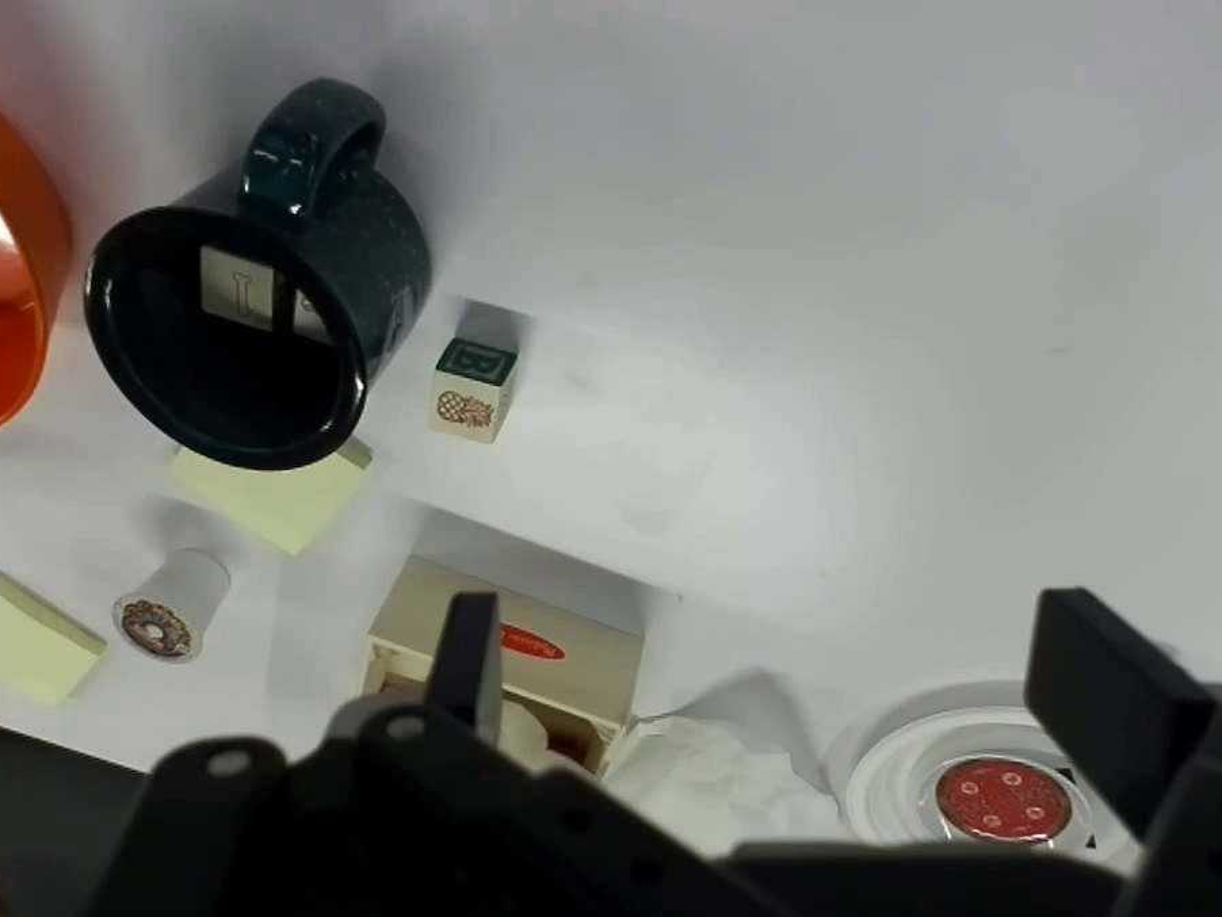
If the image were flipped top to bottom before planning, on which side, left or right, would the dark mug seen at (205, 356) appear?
left
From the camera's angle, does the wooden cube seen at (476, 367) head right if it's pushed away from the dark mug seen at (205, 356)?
yes
